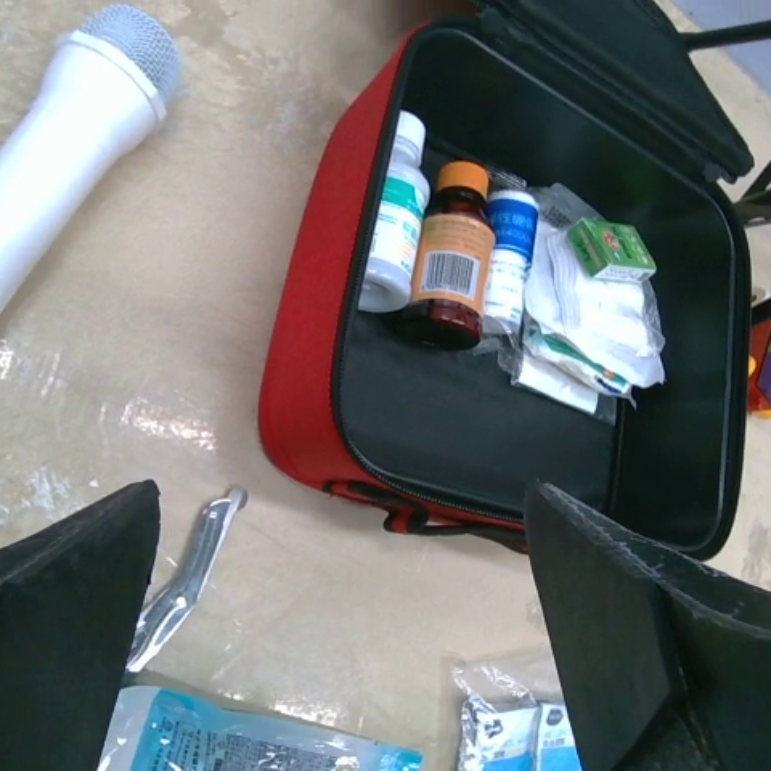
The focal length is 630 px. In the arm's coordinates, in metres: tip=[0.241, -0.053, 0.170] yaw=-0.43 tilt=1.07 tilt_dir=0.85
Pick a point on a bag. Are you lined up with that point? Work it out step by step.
Bag: pixel (423, 434)
Going straight down, the gripper lands at: (192, 493)
Error right in the picture ≈ 0.123 m
Error up in the picture ≈ 0.032 m
Picture right, in the arm's axes = (cos(yaw), sin(yaw)) = (cos(-0.43), sin(-0.43)) = (0.909, -0.417)
Picture up, in the arm's axes = (-sin(yaw), cos(yaw)) = (0.417, 0.909)
Move = error right × picture right + error up × picture up = 0.123 × (0.909, -0.417) + 0.032 × (0.417, 0.909) = (0.125, -0.022) m
New position = tip + move = (0.241, -0.053) + (0.125, -0.022) = (0.366, -0.075) m
Distance to move = √(0.125² + (-0.022)²) = 0.127 m
Lined up (within 0.02 m)? 0.127 ≥ 0.02, so no
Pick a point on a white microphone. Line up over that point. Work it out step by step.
White microphone: pixel (110, 87)
Going straight down, the gripper lands at: (192, 493)
Error right in the picture ≈ -0.050 m
Error up in the picture ≈ 0.162 m
Picture right, in the arm's axes = (cos(yaw), sin(yaw)) = (cos(-0.43), sin(-0.43)) = (0.909, -0.417)
Picture up, in the arm's axes = (-sin(yaw), cos(yaw)) = (0.417, 0.909)
Move = error right × picture right + error up × picture up = -0.050 × (0.909, -0.417) + 0.162 × (0.417, 0.909) = (0.022, 0.168) m
New position = tip + move = (0.241, -0.053) + (0.022, 0.168) = (0.263, 0.115) m
Distance to move = √(0.022² + 0.168²) = 0.169 m
Lined up to begin with (within 0.02 m)? 0.169 ≥ 0.02, so no
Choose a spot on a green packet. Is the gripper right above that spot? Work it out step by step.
Green packet: pixel (612, 252)
Going straight down, the gripper lands at: (192, 493)
Error right in the picture ≈ 0.224 m
Error up in the picture ≈ 0.139 m
Picture right, in the arm's axes = (cos(yaw), sin(yaw)) = (cos(-0.43), sin(-0.43)) = (0.909, -0.417)
Picture up, in the arm's axes = (-sin(yaw), cos(yaw)) = (0.417, 0.909)
Move = error right × picture right + error up × picture up = 0.224 × (0.909, -0.417) + 0.139 × (0.417, 0.909) = (0.262, 0.033) m
New position = tip + move = (0.241, -0.053) + (0.262, 0.033) = (0.503, -0.020) m
Distance to move = √(0.262² + 0.033²) = 0.264 m
Lined up (within 0.02 m)? 0.264 ≥ 0.02, so no
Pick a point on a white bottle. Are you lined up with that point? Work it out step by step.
White bottle: pixel (405, 188)
Going straight down, the gripper lands at: (192, 493)
Error right in the picture ≈ 0.084 m
Error up in the picture ≈ 0.146 m
Picture right, in the arm's axes = (cos(yaw), sin(yaw)) = (cos(-0.43), sin(-0.43)) = (0.909, -0.417)
Picture up, in the arm's axes = (-sin(yaw), cos(yaw)) = (0.417, 0.909)
Move = error right × picture right + error up × picture up = 0.084 × (0.909, -0.417) + 0.146 × (0.417, 0.909) = (0.137, 0.098) m
New position = tip + move = (0.241, -0.053) + (0.137, 0.098) = (0.378, 0.045) m
Distance to move = √(0.137² + 0.098²) = 0.168 m
Lined up (within 0.02 m)? 0.168 ≥ 0.02, so no
